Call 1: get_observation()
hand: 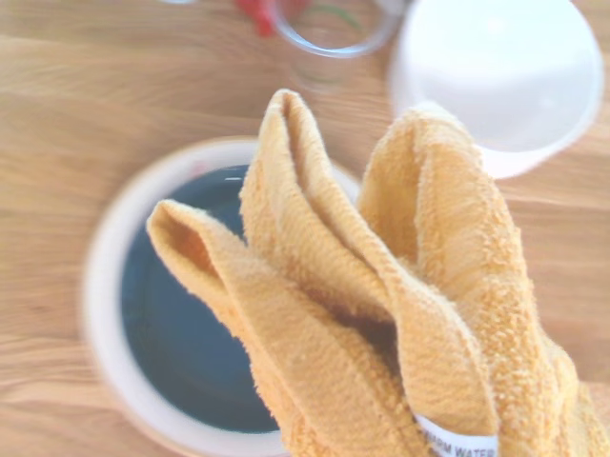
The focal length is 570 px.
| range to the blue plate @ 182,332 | 45.0 cm. |
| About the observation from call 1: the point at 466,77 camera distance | 52.5 cm. |
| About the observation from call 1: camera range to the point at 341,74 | 51.4 cm. |
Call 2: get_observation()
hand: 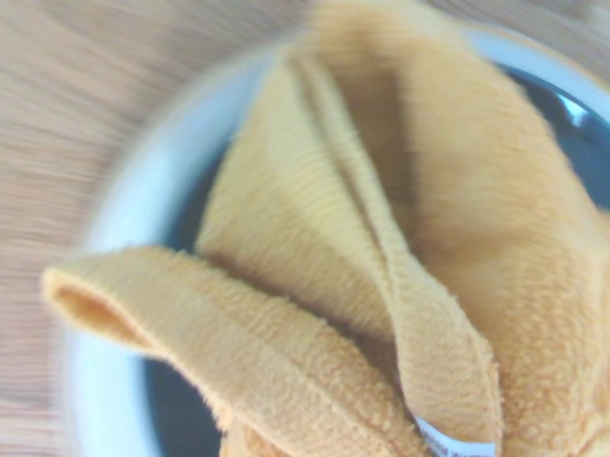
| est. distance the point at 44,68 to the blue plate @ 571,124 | 19.8 cm. |
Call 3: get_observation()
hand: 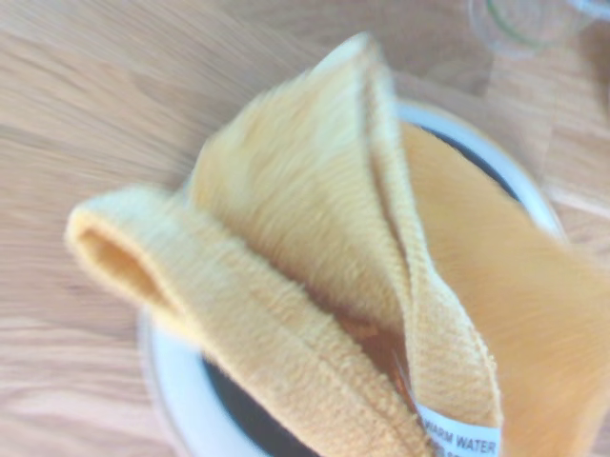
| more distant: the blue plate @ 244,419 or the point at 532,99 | The point at 532,99. |
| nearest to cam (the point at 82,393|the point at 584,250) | The point at 82,393. |
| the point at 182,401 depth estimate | 30.9 cm. |
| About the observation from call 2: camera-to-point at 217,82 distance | 20.9 cm. |
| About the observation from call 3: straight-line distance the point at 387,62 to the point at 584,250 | 17.9 cm. |
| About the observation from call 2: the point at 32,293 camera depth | 20.8 cm. |
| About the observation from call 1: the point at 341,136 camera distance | 50.7 cm. |
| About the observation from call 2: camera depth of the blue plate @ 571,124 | 22.3 cm. |
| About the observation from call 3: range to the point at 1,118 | 31.3 cm. |
